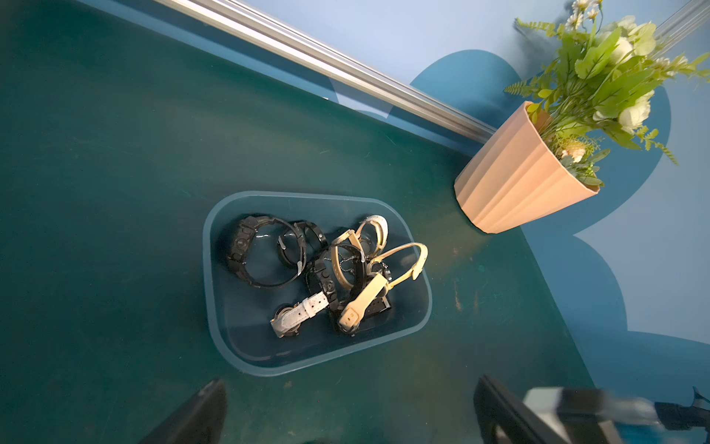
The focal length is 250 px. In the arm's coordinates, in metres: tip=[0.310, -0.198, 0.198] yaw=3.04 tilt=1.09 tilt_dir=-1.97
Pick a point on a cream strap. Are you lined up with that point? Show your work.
Cream strap: at (418, 267)
Spot straight below the gripper: (257, 386)
Gap right in the image ~ 0.144 m
Gap up in the image ~ 0.112 m
Image right, in the arm's axes = (cos(yaw), sin(yaw)) = (cos(3.04), sin(3.04)) = (-0.995, 0.101)
Image up, in the arm's axes = (-sin(yaw), cos(yaw)) = (-0.101, -0.995)
Move = gap right * image right + gap up * image up = 0.144 * (-0.995, 0.101) + 0.112 * (-0.101, -0.995) = (-0.155, -0.097) m
Target = tip + move = (0.310, -0.198) + (-0.155, -0.097) = (0.155, -0.295) m
Distance to move = sqrt((-0.155)**2 + (-0.097)**2) = 0.183 m
Lined up (within 0.02 m)? 0.183 >= 0.02, so no
